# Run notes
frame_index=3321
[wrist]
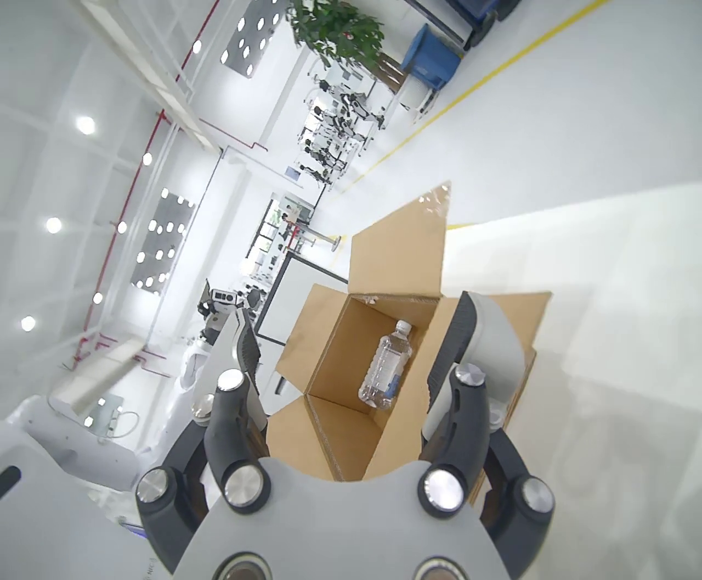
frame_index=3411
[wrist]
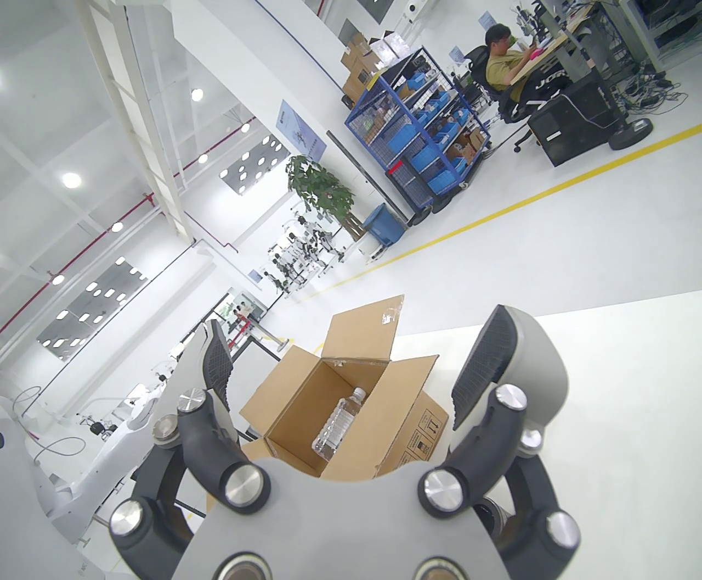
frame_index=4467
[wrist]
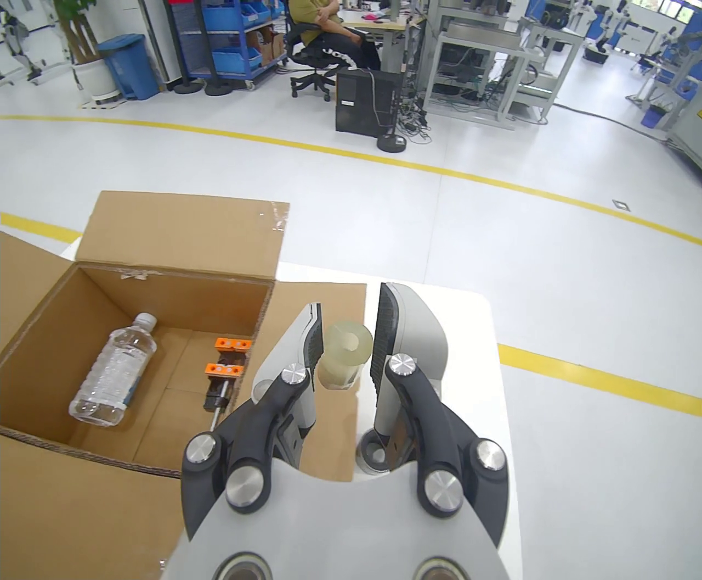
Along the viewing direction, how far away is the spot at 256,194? Depth: 1.76 m.
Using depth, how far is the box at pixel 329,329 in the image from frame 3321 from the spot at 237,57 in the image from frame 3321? It's about 7.07 m.
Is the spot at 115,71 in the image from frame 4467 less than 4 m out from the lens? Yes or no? yes
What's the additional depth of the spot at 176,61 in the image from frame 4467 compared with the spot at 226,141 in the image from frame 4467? 0.45 m.
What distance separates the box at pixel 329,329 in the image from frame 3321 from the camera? About 0.51 m.
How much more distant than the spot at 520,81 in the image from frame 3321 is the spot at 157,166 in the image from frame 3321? 3.64 m.
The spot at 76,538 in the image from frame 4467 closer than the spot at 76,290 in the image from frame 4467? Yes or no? yes
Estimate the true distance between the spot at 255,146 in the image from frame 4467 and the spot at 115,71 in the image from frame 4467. Around 1.80 m.
